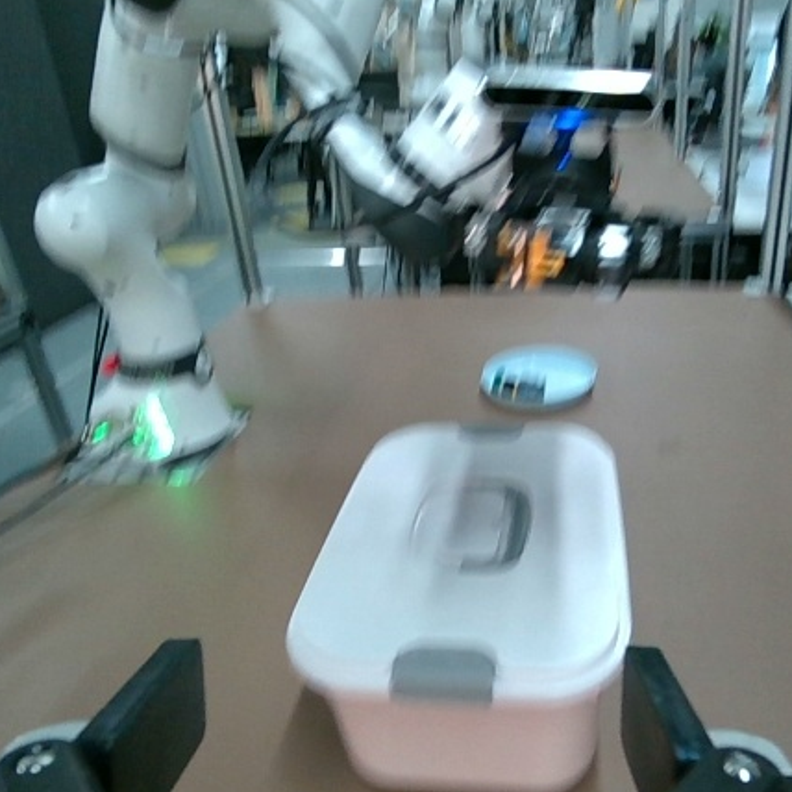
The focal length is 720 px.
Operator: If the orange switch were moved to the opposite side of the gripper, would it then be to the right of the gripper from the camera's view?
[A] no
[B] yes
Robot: [A]
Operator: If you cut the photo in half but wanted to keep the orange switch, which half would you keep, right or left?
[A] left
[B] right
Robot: [B]
